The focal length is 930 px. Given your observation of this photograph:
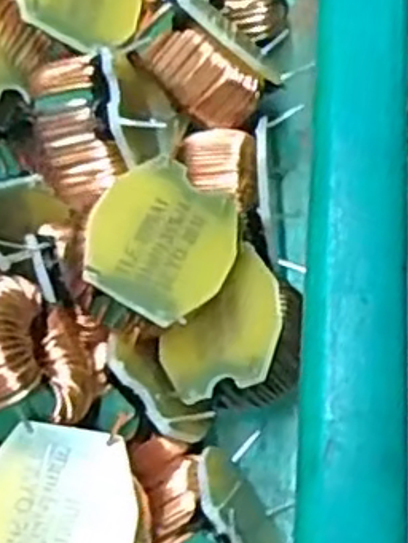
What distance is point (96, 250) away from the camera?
161 millimetres

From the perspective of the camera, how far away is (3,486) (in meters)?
0.146

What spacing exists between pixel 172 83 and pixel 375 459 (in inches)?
3.96

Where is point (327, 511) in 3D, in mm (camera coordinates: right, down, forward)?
(15, 29, 110)

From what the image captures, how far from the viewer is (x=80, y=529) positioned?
14.3 cm

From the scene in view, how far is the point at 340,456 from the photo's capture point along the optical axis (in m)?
0.113

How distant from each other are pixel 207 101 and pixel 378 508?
0.341 ft

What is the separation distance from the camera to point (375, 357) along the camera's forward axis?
0.117 m

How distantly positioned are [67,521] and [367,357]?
5.6 centimetres

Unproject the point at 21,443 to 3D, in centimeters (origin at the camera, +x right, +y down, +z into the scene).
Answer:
(-2.8, 2.7, 14.8)

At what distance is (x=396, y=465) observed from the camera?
0.112 meters

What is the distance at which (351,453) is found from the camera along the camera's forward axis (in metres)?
0.113

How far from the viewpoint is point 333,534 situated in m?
0.109

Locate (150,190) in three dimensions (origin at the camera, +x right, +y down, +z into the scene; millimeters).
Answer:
(-9, -15, 170)

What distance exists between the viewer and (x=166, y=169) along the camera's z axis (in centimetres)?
17.3

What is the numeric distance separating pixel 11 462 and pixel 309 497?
56 millimetres

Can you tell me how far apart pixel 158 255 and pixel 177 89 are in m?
0.041
